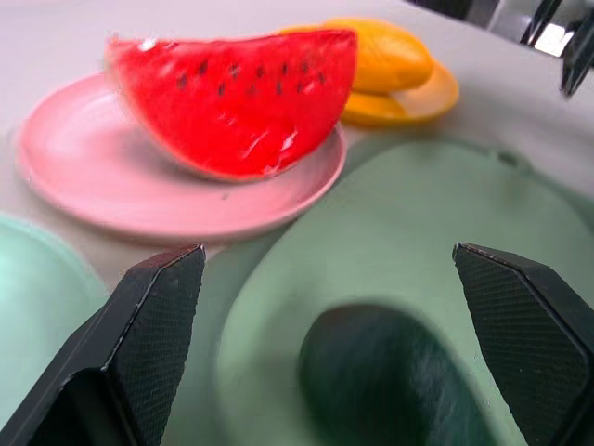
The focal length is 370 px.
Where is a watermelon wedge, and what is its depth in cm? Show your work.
Pixel: (238, 109)
Edge pixels: (230, 41), (236, 180)
Size in the image = √((236 - 230)² + (180 - 41)²) = 139 px
True size ≈ 7.8 cm
Distance = focal length × true size / size in the image = 370 × 7.8 / 139 = 20.8 cm
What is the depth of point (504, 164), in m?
0.290
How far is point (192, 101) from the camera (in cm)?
19.6
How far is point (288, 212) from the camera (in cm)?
20.0
